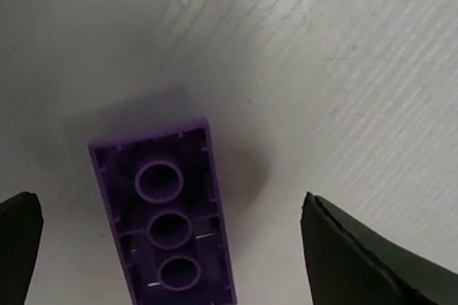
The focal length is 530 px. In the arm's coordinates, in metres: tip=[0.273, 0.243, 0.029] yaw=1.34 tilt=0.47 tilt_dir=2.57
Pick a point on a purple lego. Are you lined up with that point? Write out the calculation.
Purple lego: pixel (157, 174)
Spot straight below the gripper: (169, 204)
Gap right in the image ≈ -0.003 m
Gap up in the image ≈ 0.010 m
Image right, in the arm's axes = (cos(yaw), sin(yaw)) = (cos(1.34), sin(1.34)) = (0.229, 0.973)
Image up, in the arm's axes = (-sin(yaw), cos(yaw)) = (-0.973, 0.229)
Move = gap right × image right + gap up × image up = -0.003 × (0.229, 0.973) + 0.010 × (-0.973, 0.229) = (-0.010, -0.001) m
Goal = tip + move = (0.273, 0.243) + (-0.010, -0.001) = (0.263, 0.242) m
Distance to move = √((-0.010)² + (-0.001)²) = 0.010 m
Lined up (within 0.02 m)? 0.010 < 0.02, so yes
